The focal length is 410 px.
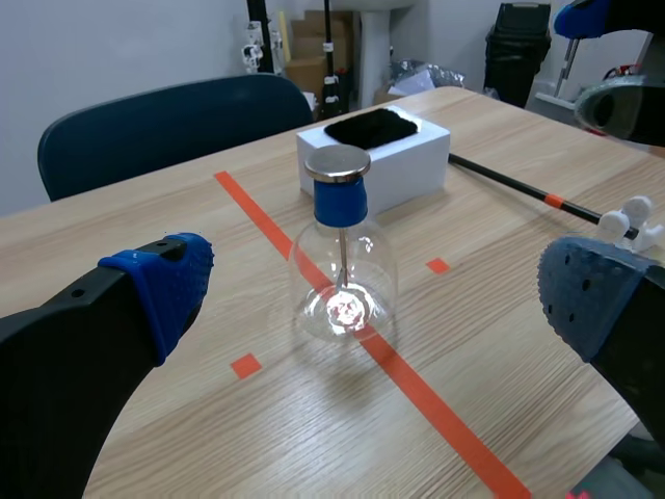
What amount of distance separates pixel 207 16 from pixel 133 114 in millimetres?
1158

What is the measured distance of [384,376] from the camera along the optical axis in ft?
1.07

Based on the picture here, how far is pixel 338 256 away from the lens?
0.31 metres

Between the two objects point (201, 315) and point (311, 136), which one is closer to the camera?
point (201, 315)

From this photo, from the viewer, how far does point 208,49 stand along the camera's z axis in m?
1.53

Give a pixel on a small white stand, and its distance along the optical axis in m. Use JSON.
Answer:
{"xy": [630, 222], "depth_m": 0.413}

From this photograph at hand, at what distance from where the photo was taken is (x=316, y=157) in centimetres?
28.7

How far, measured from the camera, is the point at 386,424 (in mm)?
298

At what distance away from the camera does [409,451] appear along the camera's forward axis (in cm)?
28.2

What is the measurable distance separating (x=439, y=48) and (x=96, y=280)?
8.844 ft

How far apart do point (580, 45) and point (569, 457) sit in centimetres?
247.9

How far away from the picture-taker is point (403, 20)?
2328mm

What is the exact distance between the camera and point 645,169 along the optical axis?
1.855 feet

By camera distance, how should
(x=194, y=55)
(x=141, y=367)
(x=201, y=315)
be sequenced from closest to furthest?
1. (x=141, y=367)
2. (x=201, y=315)
3. (x=194, y=55)

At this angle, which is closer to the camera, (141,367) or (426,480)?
(141,367)

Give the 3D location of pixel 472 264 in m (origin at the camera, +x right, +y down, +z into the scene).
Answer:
(0.142, 0.008, 0.427)

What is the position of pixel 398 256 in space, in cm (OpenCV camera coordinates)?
(6.7, -0.1, 44.0)

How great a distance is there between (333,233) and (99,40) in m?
1.28
